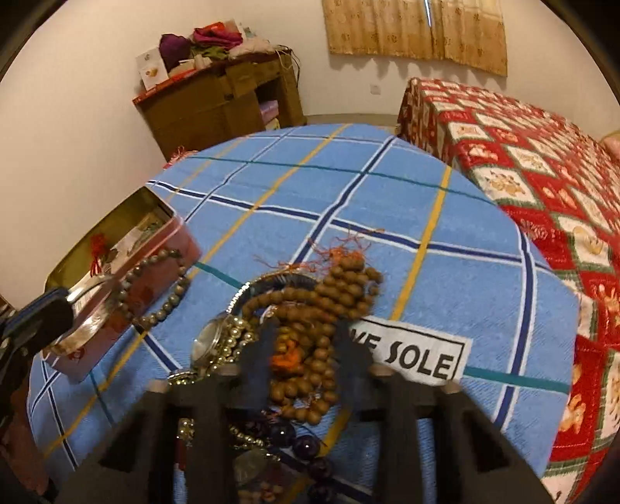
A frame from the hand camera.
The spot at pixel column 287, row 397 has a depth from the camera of 10.7 centimetres.
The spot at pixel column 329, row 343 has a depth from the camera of 11.7 centimetres.
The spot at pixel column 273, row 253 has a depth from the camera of 18.3 centimetres.
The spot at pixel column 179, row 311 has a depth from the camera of 16.7 centimetres.
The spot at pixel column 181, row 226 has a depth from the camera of 18.0 centimetres.
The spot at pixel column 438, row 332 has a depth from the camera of 11.2 centimetres.
